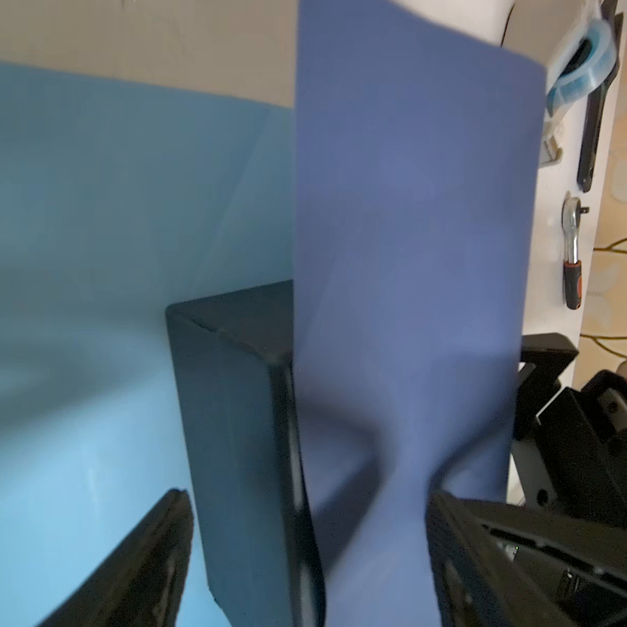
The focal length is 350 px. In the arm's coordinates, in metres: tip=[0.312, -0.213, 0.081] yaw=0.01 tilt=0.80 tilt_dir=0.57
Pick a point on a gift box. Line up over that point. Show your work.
Gift box: pixel (235, 434)
Spot straight below the gripper: (309, 515)
Error right in the image: about -0.008 m
Error up in the image: about 0.015 m
Image right, in the arm's axes = (cos(yaw), sin(yaw)) = (cos(0.01), sin(0.01)) = (1.000, 0.010)
Image up, in the arm's axes = (-sin(yaw), cos(yaw)) = (-0.010, 1.000)
Move = error right * image right + error up * image up = -0.008 * (1.000, 0.010) + 0.015 * (-0.010, 1.000) = (-0.008, 0.015) m
Target = tip + move = (0.312, -0.213) + (-0.008, 0.015) = (0.304, -0.198) m
Length of the move = sqrt((-0.008)^2 + 0.015^2) = 0.017 m
Lined up already (within 0.02 m)? 0.017 < 0.02, so yes
